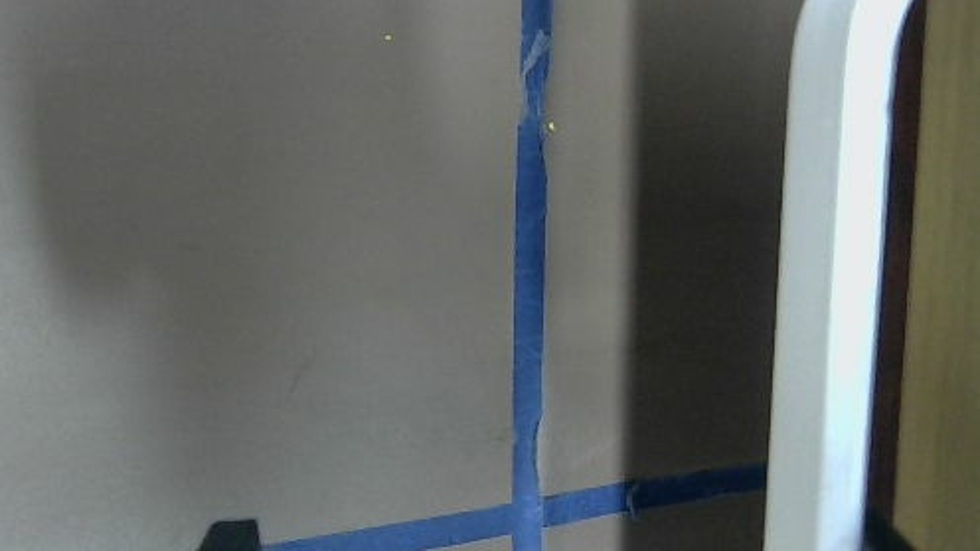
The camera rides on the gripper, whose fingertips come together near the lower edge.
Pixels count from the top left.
Input: For alignment with the white handle at (x=834, y=283), how much vertical motion in the tool frame does the gripper need? Give it in m. A rough figure will do. Use a full sentence.
Output: Relative to where the jaws point in the wrist view, the white handle at (x=834, y=283) is 0.05 metres up.
Input: can u tell if the white handle at (x=834, y=283) is left or right of gripper
Use a full sentence.
Output: To center on the white handle at (x=834, y=283), the arm must translate right.
